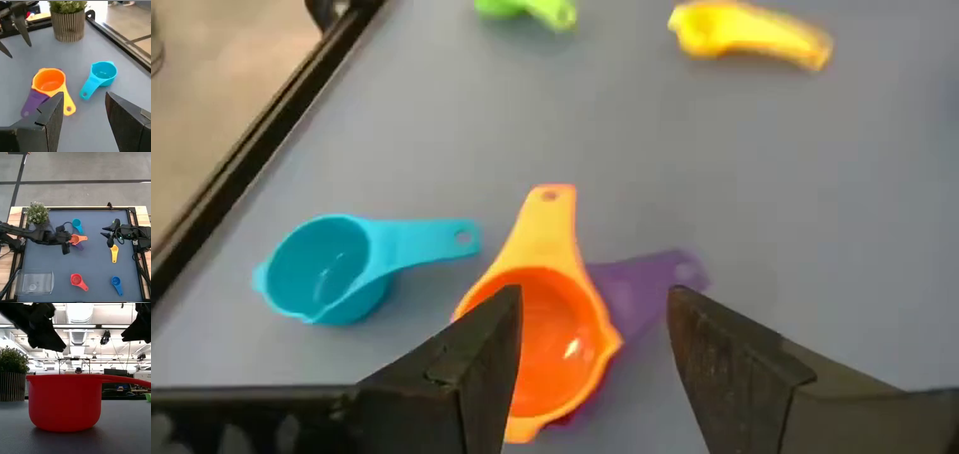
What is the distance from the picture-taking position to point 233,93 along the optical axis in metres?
1.949

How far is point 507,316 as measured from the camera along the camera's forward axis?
0.281 ft

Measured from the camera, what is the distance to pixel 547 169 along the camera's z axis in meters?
0.316

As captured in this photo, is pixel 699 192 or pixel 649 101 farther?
pixel 649 101

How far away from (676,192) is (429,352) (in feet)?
0.824

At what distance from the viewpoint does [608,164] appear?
0.311m

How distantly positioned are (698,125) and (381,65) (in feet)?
1.021

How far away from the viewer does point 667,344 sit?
24.0 cm

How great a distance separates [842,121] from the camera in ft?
1.001

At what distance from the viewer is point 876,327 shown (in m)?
0.230

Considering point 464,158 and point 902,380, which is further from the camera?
point 464,158

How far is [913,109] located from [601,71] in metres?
0.241

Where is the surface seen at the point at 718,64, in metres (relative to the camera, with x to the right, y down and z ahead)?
(0.138, -0.145, 0.352)

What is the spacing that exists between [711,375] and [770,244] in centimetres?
21.2

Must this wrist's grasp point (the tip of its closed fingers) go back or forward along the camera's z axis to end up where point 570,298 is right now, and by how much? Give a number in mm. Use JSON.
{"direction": "forward", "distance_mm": 102}

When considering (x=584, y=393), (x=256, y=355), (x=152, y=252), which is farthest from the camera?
(x=152, y=252)

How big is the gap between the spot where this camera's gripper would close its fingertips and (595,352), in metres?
0.092

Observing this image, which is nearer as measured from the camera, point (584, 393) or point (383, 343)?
point (584, 393)

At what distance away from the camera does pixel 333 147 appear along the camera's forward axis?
356 mm

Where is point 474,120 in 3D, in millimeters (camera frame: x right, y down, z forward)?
(-72, -95, 352)

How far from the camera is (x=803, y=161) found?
29.1cm

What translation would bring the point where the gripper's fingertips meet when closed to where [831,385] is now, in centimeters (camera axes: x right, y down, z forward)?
(2.9, 0.3, -5.2)

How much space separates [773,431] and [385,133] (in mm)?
368

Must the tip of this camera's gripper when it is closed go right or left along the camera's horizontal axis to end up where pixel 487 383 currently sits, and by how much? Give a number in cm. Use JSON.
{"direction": "left", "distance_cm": 2.3}

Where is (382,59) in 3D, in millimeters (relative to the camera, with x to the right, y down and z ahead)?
(-178, -175, 411)

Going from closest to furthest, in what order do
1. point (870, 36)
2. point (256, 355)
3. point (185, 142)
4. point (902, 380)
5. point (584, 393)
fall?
point (584, 393), point (902, 380), point (256, 355), point (870, 36), point (185, 142)

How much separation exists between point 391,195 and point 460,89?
12.2 cm
